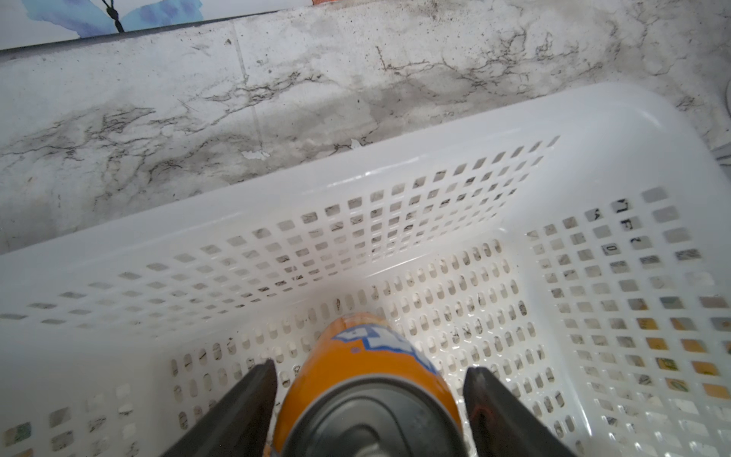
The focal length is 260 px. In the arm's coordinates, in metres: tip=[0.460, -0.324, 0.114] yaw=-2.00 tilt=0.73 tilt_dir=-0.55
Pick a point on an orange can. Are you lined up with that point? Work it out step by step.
Orange can: at (356, 368)
Spot straight below the gripper: (369, 378)
Gap right in the image ~ -0.006 m
Gap up in the image ~ 0.007 m
Image right, in the arm's axes = (cos(yaw), sin(yaw)) = (cos(-2.00), sin(-2.00)) = (-0.416, -0.909)
Image up, in the arm's axes = (-sin(yaw), cos(yaw)) = (0.909, -0.416)
Move = gap right * image right + gap up * image up = -0.006 * (-0.416, -0.909) + 0.007 * (0.909, -0.416) = (0.009, 0.003) m
Target = tip + move = (0.460, -0.324) + (0.009, 0.003) = (0.469, -0.321) m
Distance to move = sqrt(0.009**2 + 0.003**2) = 0.009 m
Lined up (within 0.02 m)? 0.009 < 0.02, so yes
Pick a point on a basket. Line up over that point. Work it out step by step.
Basket: at (356, 170)
Spot straight below the gripper: (369, 378)
Gap right in the image ~ -0.006 m
Gap up in the image ~ 0.073 m
Image right, in the arm's axes = (cos(yaw), sin(yaw)) = (cos(-2.00), sin(-2.00)) = (-0.416, -0.909)
Image up, in the arm's axes = (-sin(yaw), cos(yaw)) = (0.909, -0.416)
Move = gap right * image right + gap up * image up = -0.006 * (-0.416, -0.909) + 0.073 * (0.909, -0.416) = (0.069, -0.025) m
Target = tip + move = (0.460, -0.324) + (0.069, -0.025) = (0.529, -0.349) m
Distance to move = sqrt(0.069**2 + (-0.025)**2) = 0.073 m
Lined up already (within 0.02 m)? 0.073 >= 0.02, so no
